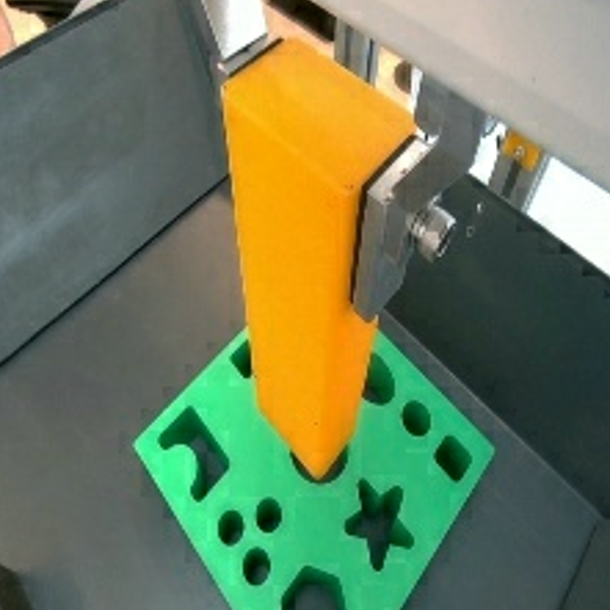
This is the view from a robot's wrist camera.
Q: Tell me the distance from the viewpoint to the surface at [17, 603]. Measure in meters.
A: 0.339 meters
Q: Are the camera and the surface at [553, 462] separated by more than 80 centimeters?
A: no
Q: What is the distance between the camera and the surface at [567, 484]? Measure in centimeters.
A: 41.8 centimeters
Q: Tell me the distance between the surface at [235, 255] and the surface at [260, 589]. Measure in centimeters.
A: 31.0 centimeters
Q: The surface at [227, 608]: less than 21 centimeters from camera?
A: no
